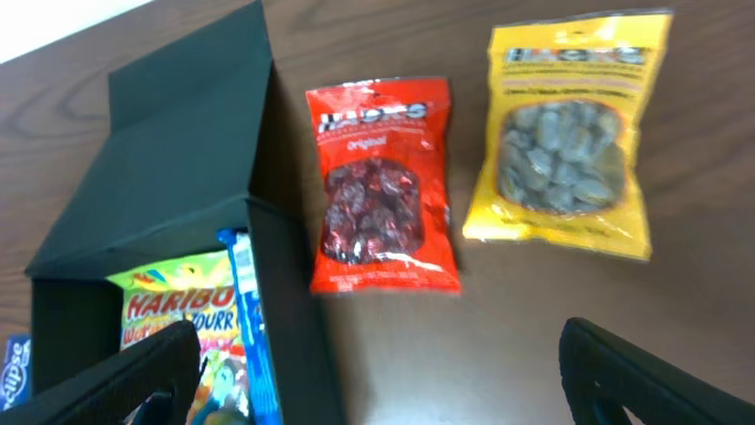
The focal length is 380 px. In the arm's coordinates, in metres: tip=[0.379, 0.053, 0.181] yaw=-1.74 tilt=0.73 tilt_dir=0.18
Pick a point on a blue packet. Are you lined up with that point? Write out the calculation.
Blue packet: pixel (263, 393)
Where the gripper would land, going straight down: (453, 323)
Error right in the image ≈ -0.123 m
Error up in the image ≈ -0.046 m
Image right, in the arm's axes = (cos(yaw), sin(yaw)) = (cos(-1.74), sin(-1.74)) = (-0.168, -0.986)
Image up, in the arm's axes = (-sin(yaw), cos(yaw)) = (0.986, -0.168)
Move = error right * image right + error up * image up = -0.123 * (-0.168, -0.986) + (-0.046) * (0.986, -0.168) = (-0.025, 0.129) m
New position = tip + move = (0.379, 0.053) + (-0.025, 0.129) = (0.354, 0.182) m
Length of the move = sqrt((-0.025)^2 + 0.129^2) = 0.131 m
Lined up (within 0.02 m)? 0.131 >= 0.02, so no
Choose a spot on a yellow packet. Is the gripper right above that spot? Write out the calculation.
Yellow packet: pixel (575, 64)
Where the gripper would land, going straight down: (453, 323)
Error right in the image ≈ 0.094 m
Error up in the image ≈ 0.173 m
Image right, in the arm's axes = (cos(yaw), sin(yaw)) = (cos(-1.74), sin(-1.74)) = (-0.168, -0.986)
Image up, in the arm's axes = (-sin(yaw), cos(yaw)) = (0.986, -0.168)
Move = error right * image right + error up * image up = 0.094 * (-0.168, -0.986) + 0.173 * (0.986, -0.168) = (0.155, -0.122) m
New position = tip + move = (0.379, 0.053) + (0.155, -0.122) = (0.534, -0.069) m
Length of the move = sqrt(0.155^2 + (-0.122)^2) = 0.197 m
Lined up (within 0.02 m)? 0.197 >= 0.02, so no
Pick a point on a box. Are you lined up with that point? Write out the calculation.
Box: pixel (163, 189)
Where the gripper would land, going straight down: (453, 323)
Error right in the image ≈ -0.209 m
Error up in the image ≈ 0.098 m
Image right, in the arm's axes = (cos(yaw), sin(yaw)) = (cos(-1.74), sin(-1.74)) = (-0.168, -0.986)
Image up, in the arm's axes = (-sin(yaw), cos(yaw)) = (0.986, -0.168)
Move = error right * image right + error up * image up = -0.209 * (-0.168, -0.986) + 0.098 * (0.986, -0.168) = (0.132, 0.190) m
New position = tip + move = (0.379, 0.053) + (0.132, 0.190) = (0.511, 0.243) m
Length of the move = sqrt(0.132^2 + 0.190^2) = 0.231 m
Lined up (within 0.02 m)? 0.231 >= 0.02, so no
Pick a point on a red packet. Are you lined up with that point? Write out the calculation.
Red packet: pixel (379, 117)
Where the gripper would land, going straight down: (453, 323)
Error right in the image ≈ -0.047 m
Error up in the image ≈ 0.154 m
Image right, in the arm's axes = (cos(yaw), sin(yaw)) = (cos(-1.74), sin(-1.74)) = (-0.168, -0.986)
Image up, in the arm's axes = (-sin(yaw), cos(yaw)) = (0.986, -0.168)
Move = error right * image right + error up * image up = -0.047 * (-0.168, -0.986) + 0.154 * (0.986, -0.168) = (0.160, 0.020) m
New position = tip + move = (0.379, 0.053) + (0.160, 0.020) = (0.539, 0.073) m
Length of the move = sqrt(0.160^2 + 0.020^2) = 0.161 m
Lined up (within 0.02 m)? 0.161 >= 0.02, so no
